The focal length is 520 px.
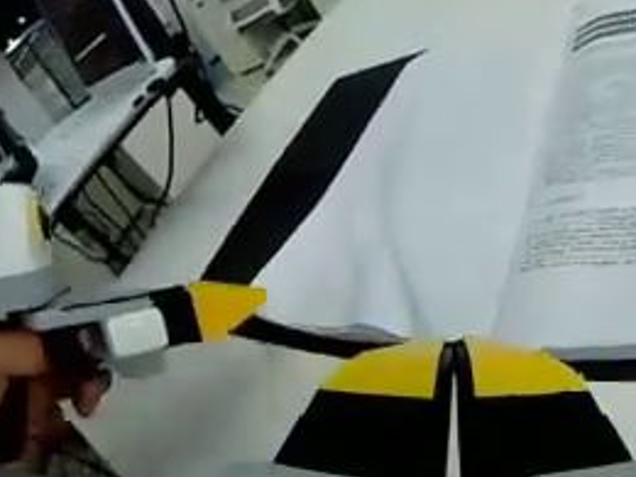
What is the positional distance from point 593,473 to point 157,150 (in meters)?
2.187

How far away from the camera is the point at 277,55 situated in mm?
3369

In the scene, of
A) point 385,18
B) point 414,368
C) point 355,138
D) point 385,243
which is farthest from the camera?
point 385,18

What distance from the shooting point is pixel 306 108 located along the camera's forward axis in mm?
567

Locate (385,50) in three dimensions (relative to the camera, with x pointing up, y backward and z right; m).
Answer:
(0.210, -0.547, 0.072)

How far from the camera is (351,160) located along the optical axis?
0.422 metres

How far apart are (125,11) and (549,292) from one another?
1.686 feet

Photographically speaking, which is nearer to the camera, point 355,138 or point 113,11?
point 355,138

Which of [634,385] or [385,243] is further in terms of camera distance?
[385,243]

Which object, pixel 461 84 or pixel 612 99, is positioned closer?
pixel 612 99

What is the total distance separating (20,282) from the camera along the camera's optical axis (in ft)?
0.754

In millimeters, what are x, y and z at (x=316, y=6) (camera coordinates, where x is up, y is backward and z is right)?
(1350, -2831, -45)

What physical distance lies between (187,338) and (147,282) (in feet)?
0.951

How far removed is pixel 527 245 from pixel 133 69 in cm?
52.1

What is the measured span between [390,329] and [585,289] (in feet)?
0.340

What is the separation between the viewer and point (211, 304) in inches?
10.51

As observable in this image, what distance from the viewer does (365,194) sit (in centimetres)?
37.0

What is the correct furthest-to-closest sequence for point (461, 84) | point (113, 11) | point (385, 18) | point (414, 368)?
point (385, 18)
point (113, 11)
point (461, 84)
point (414, 368)

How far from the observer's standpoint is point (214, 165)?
63.7 centimetres

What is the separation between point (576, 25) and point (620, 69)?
3.32 inches

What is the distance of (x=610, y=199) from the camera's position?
0.706 ft

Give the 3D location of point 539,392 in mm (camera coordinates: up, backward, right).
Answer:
(-29, -84, 37)

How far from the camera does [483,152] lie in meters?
0.308
